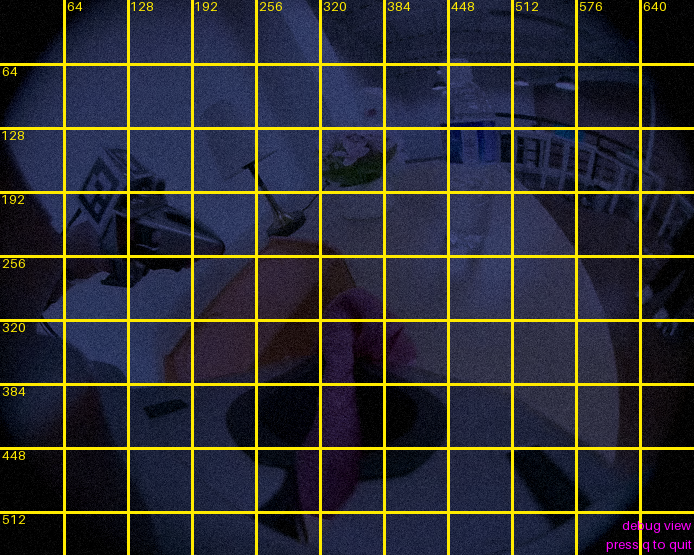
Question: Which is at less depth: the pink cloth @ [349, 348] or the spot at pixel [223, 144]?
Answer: The pink cloth @ [349, 348] is nearer.

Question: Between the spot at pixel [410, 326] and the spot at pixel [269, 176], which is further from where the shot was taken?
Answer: The spot at pixel [269, 176] is the more distant one.

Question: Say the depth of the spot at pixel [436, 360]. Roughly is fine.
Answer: Estimated at 13 centimeters.

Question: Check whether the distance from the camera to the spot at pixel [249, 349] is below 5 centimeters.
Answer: No

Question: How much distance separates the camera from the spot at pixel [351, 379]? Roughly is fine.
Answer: It's roughly 9 centimeters from the lens.

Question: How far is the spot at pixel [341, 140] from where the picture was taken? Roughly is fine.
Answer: The spot at pixel [341, 140] sits about 25 centimeters away.

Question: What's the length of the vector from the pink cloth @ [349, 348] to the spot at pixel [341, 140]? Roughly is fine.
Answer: Straight line: 33 centimeters.

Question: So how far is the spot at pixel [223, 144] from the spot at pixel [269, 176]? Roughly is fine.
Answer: Estimated: 55 centimeters.

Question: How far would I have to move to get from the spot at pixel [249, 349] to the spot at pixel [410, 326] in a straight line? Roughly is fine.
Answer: It's about 16 centimeters.

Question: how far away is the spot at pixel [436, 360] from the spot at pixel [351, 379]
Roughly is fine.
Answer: Just about 9 centimeters.

